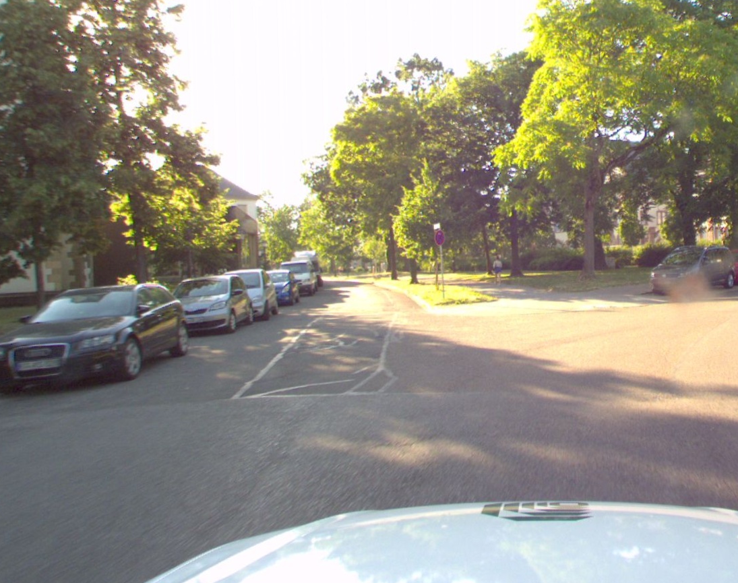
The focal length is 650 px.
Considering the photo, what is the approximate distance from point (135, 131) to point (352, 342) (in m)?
16.5

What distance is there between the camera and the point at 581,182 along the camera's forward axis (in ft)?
112

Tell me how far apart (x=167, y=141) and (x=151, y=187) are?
72.2 inches

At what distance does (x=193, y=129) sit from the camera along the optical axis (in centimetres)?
2600

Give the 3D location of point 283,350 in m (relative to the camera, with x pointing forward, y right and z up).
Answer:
(12.69, -1.39, -1.04)

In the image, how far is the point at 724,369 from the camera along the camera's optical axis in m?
7.47

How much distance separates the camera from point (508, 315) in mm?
17742

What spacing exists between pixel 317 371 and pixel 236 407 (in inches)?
91.4

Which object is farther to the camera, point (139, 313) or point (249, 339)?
point (249, 339)

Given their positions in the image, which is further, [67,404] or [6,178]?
[6,178]

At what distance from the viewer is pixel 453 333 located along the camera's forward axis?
13355 mm

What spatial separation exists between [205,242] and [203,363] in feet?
77.4

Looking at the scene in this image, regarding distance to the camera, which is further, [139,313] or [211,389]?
[139,313]

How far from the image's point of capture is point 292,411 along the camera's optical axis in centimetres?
721

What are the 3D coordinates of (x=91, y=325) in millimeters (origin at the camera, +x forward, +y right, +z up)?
(10627, -3764, -443)

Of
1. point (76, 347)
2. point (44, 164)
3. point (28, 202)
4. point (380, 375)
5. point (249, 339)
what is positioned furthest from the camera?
point (44, 164)

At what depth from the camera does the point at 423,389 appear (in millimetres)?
7680

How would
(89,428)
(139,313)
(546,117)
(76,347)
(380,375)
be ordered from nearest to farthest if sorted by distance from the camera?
(89,428), (380,375), (76,347), (139,313), (546,117)

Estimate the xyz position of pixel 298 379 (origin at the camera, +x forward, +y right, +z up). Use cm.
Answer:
(927, -82, -114)

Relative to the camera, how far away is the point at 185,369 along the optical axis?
37.9 feet

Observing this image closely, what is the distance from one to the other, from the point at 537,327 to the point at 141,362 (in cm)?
710

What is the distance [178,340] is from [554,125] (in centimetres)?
1645

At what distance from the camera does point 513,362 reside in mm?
9017
